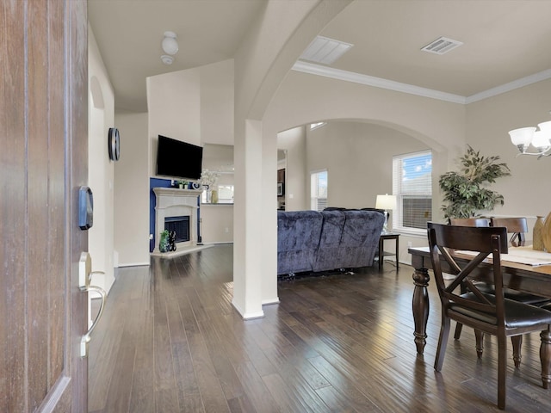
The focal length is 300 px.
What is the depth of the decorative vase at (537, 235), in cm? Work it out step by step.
Edge pixels: (538, 215), (538, 250)
Actual span: about 26.4 cm
Span in pixels = 250 - 215 = 35 px
Distance = focal length * actual span / span in pixels = 300 * 26.4 / 35 = 226.3 cm
